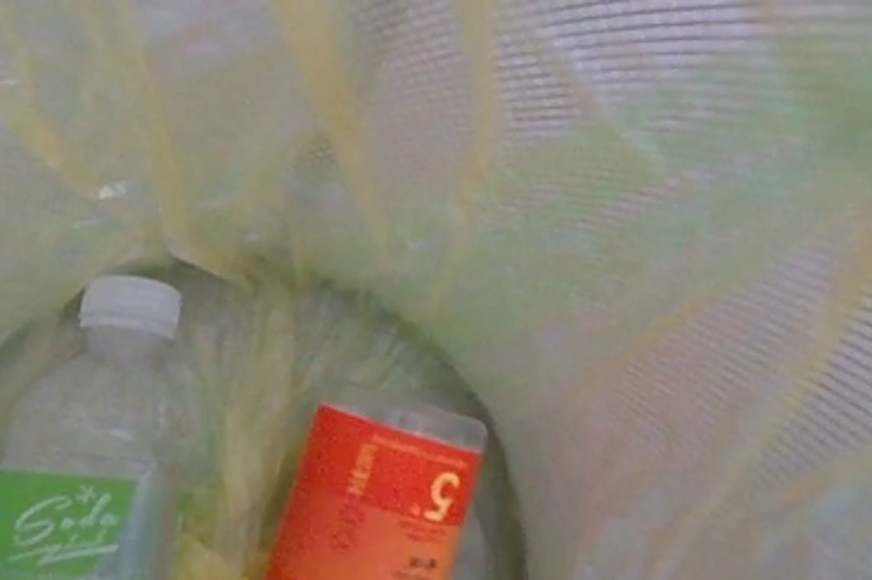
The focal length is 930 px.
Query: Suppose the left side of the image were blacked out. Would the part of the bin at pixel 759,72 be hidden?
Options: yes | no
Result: no
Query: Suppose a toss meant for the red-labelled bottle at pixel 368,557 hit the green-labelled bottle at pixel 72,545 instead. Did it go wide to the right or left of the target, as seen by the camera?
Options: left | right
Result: left
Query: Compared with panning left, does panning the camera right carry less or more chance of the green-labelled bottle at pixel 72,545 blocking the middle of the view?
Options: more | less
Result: less
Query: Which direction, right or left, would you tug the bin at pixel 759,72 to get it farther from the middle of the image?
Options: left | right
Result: right
